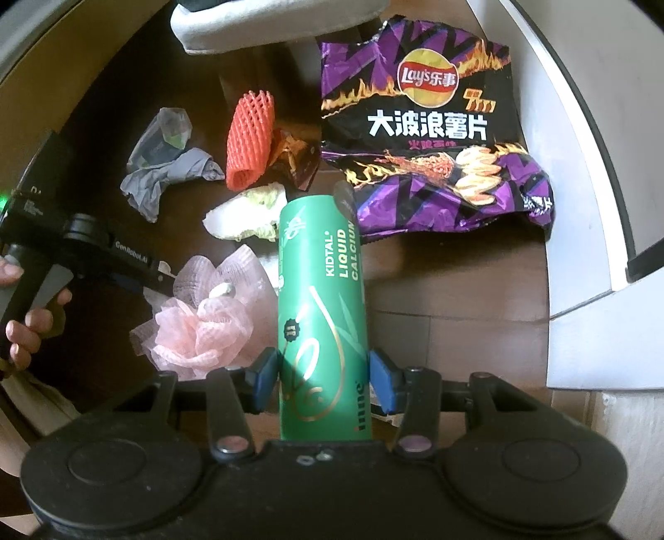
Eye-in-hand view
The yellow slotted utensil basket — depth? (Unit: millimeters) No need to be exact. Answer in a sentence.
I can't tell, because I don't see any yellow slotted utensil basket.
If I'm looking through this camera, how far away is the spot at (170, 148)? (Unit: millimeters) No need to be exact. Tell me briefly.
Around 351 mm.
What's the range from the camera to the spot at (416, 190)? (Unit: millimeters) No need to be exact. Tell me briefly.
About 215 mm.
What depth does the camera see the green Kidtal liquid calcium tube at? (Unit: millimeters) No need to be exact. Tell me briefly.
Its depth is about 129 mm.
